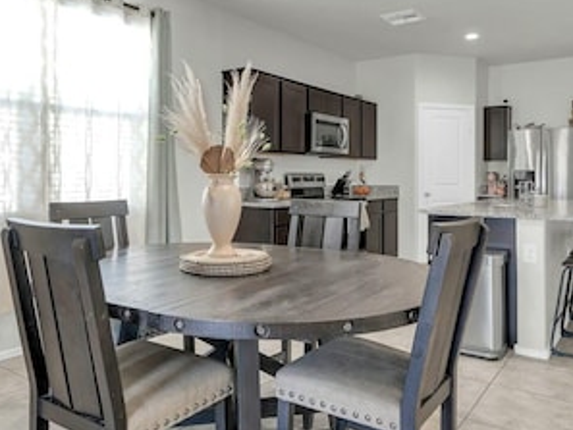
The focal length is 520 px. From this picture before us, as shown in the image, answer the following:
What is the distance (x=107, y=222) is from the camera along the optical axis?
8.55ft

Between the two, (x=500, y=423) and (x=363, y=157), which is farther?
(x=363, y=157)

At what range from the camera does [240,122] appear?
1963 mm

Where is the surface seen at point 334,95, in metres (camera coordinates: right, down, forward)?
(0.52, -1.31, 5.59)

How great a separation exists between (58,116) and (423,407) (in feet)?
8.90

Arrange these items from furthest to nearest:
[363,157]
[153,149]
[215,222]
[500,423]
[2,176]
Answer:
1. [363,157]
2. [153,149]
3. [2,176]
4. [500,423]
5. [215,222]

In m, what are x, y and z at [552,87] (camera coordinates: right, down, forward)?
(3.36, -1.62, 6.51)

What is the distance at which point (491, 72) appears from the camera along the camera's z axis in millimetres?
6883

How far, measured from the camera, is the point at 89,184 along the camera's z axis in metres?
3.39

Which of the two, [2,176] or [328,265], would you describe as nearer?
[328,265]

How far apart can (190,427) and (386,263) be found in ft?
3.69

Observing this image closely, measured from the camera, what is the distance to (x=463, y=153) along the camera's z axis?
6.36 metres

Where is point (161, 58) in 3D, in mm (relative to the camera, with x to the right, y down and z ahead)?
(-908, -1142, 3734)

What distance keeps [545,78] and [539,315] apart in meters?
4.53

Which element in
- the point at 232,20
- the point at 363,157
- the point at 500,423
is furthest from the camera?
the point at 363,157

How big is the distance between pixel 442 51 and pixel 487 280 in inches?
148

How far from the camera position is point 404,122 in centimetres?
619

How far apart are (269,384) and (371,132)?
4.15 m

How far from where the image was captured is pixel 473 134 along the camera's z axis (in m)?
6.34

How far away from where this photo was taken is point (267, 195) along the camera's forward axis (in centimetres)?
488

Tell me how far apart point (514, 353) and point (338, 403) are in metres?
2.08

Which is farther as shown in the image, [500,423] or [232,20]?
[232,20]

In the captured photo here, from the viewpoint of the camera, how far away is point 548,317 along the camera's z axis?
3.23m
